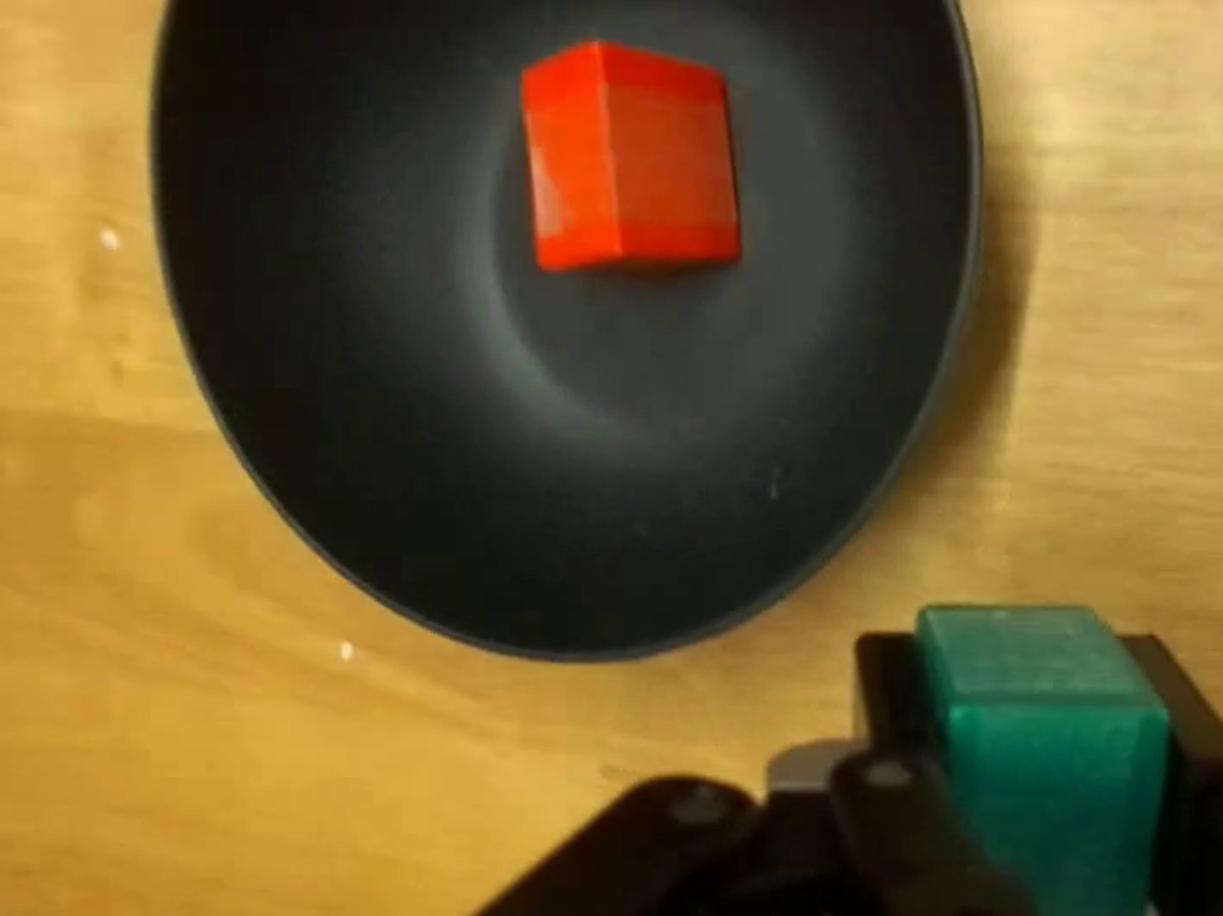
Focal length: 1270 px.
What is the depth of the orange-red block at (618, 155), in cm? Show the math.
Actual size ≈ 4.4 cm
Edges: (530, 163), (731, 146)
Size in pixels = √((731 - 530)² + (163 - 146)²) = 202 px
Distance = focal length · actual size / size in pixels = 1270 · 4.4 / 202 = 27.7 cm
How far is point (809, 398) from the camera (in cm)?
28.3
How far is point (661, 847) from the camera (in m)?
0.11
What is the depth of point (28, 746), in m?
0.39
